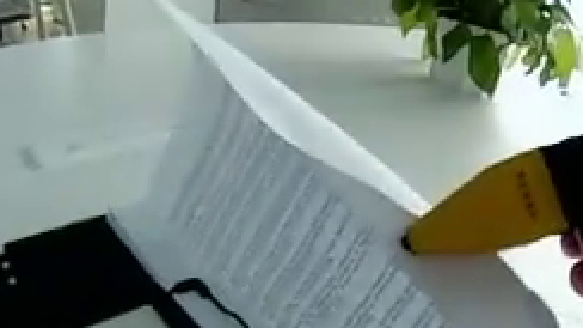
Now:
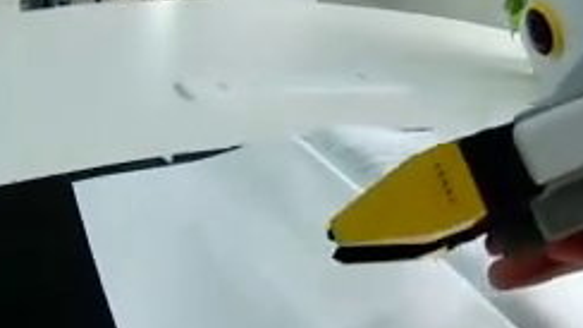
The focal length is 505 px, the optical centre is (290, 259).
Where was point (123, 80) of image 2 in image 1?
out of view
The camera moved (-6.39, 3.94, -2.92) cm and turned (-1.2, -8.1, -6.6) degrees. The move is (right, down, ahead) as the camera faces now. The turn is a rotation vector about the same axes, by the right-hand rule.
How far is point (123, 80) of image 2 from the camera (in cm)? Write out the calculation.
In image 1: out of view, so can't triangulate
Depth by eye ≈ 49.8 cm
